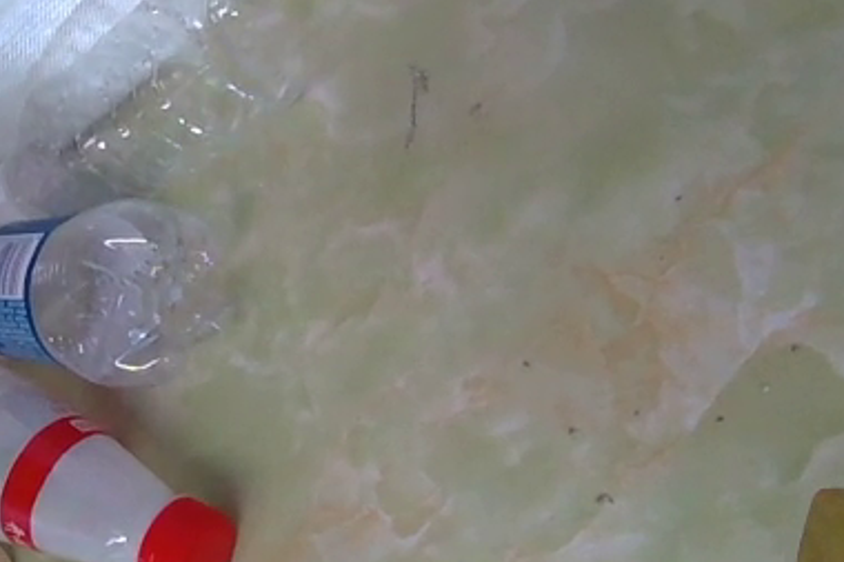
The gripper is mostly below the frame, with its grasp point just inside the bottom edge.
Please report the left/right offset of the blue-labelled bottle near (103, 292) from the gripper. Measure in centimetres. Spell it out.
Left by eight centimetres.

Do we move right or left to line up with the red cap?
Left.

Quick one: depth of the blue-labelled bottle near (103, 292), in centimetres? Spell it out.
Twenty-eight centimetres.

